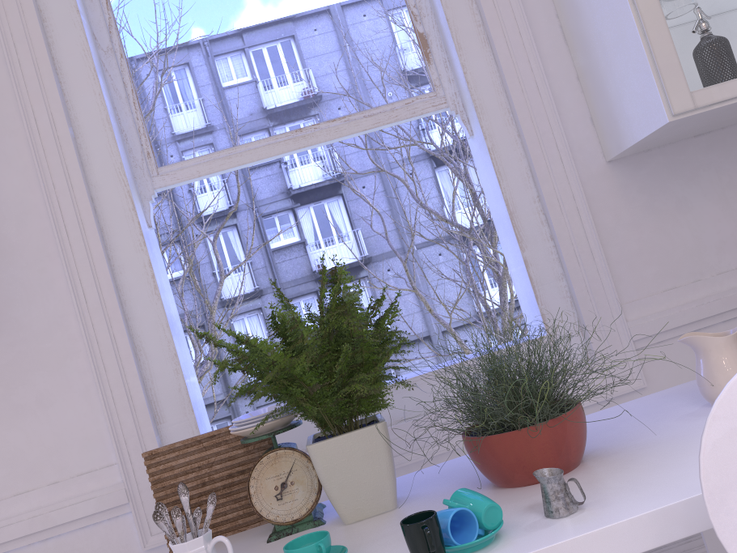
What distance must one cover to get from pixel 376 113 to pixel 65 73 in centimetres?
90

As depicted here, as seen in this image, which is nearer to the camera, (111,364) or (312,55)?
(111,364)

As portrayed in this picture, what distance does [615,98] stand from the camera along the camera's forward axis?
193cm

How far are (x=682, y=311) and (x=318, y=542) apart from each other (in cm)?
136

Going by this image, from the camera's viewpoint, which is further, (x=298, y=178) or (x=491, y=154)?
(x=298, y=178)

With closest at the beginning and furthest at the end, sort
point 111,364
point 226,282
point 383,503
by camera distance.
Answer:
1. point 383,503
2. point 111,364
3. point 226,282

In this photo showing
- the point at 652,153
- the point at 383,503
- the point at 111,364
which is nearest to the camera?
the point at 383,503

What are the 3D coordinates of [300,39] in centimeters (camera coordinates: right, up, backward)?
(-21, 73, -222)

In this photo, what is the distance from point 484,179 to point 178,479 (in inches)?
49.3

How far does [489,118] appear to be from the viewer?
6.95 feet

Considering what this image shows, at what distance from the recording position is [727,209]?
210 centimetres

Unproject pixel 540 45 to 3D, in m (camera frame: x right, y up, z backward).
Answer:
(0.51, 0.68, -2.11)

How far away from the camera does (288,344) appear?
144 centimetres

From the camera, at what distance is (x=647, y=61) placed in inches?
67.7

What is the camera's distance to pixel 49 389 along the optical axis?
6.36ft

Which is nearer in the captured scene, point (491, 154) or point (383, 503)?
point (383, 503)

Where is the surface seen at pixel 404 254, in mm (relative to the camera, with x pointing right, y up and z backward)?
(275, 165, -5413)

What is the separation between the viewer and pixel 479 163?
2.24m

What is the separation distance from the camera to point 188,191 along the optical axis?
536 centimetres

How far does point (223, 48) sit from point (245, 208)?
3210mm

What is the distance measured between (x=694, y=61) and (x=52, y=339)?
70.5 inches

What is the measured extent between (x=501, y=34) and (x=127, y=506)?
1.69 m

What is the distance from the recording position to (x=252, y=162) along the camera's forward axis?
216 cm
